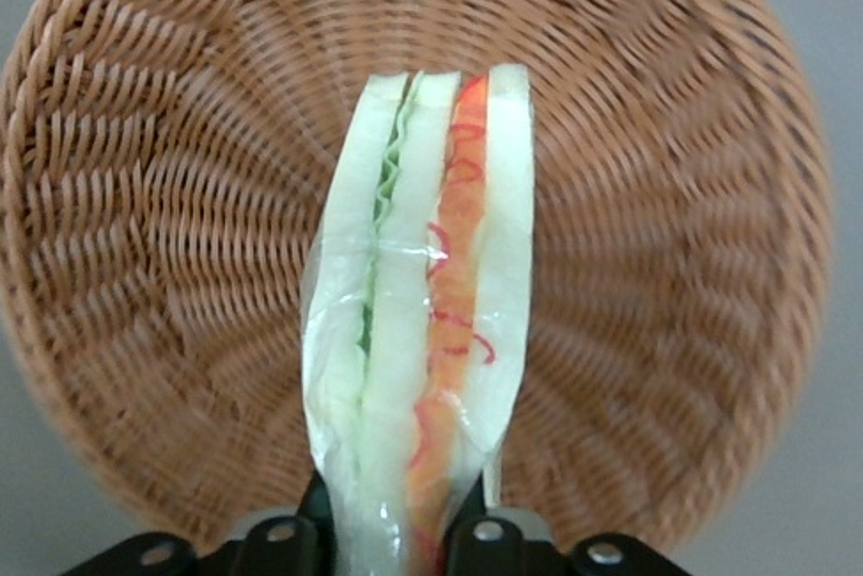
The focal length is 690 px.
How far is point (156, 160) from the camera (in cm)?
27.8
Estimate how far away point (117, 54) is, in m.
0.243
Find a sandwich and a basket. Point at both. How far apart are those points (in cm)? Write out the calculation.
Sandwich: pixel (417, 337), depth: about 14.5 cm
Basket: pixel (133, 231), depth: about 28.3 cm
Gap in the image plane: about 12.8 cm
Depth gap = 28.3 - 14.5 = 13.8 cm
Total distance = sqrt(gap in the image plane^2 + depth gap^2) = sqrt(12.8^2 + 13.8^2) = 18.8 cm
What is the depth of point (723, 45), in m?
0.213
